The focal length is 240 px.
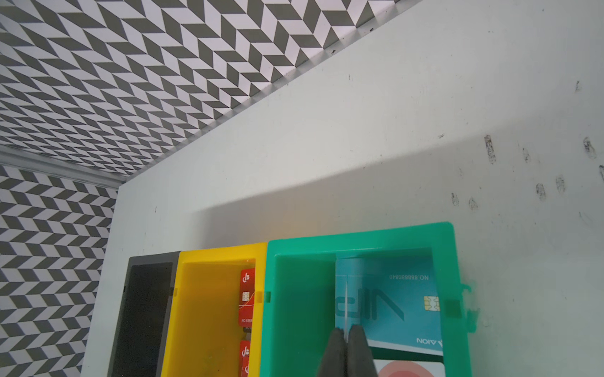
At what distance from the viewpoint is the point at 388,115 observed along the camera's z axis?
235 millimetres

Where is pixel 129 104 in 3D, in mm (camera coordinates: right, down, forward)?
(-288, -130, 449)

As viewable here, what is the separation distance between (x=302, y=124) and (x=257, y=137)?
0.273 ft

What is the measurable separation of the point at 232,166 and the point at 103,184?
0.528 meters

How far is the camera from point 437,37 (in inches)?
8.87

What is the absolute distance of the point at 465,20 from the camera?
0.212m

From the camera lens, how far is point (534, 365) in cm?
12.3

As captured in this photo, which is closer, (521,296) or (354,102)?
(521,296)

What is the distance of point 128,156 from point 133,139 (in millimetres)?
85

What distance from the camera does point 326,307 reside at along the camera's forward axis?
0.186m

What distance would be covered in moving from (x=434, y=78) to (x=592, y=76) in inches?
4.11

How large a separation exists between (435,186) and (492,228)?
0.162 ft

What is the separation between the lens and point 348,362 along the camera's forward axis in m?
0.071

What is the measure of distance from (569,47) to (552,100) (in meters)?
0.040

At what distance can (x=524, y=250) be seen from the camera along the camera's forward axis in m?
0.142

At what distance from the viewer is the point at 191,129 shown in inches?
19.46

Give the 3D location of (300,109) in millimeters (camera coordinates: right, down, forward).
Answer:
(0, -96, 321)

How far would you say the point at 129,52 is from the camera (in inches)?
14.06

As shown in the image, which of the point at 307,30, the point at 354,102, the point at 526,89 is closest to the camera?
the point at 526,89

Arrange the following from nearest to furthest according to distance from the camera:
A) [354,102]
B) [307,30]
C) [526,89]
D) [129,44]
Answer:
1. [526,89]
2. [354,102]
3. [307,30]
4. [129,44]

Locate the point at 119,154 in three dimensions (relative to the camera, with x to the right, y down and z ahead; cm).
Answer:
(-41.4, -7.0, 60.5)

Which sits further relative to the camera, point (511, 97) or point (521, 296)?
point (511, 97)
